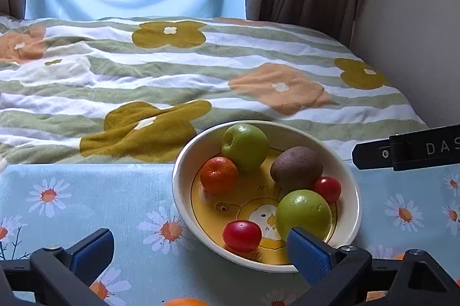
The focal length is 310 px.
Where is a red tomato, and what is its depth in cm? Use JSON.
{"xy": [243, 237], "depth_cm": 26.4}
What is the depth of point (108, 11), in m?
1.36
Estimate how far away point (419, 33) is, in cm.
87.4
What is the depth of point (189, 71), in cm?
87.8
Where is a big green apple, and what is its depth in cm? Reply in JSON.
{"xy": [245, 145], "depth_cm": 32.5}
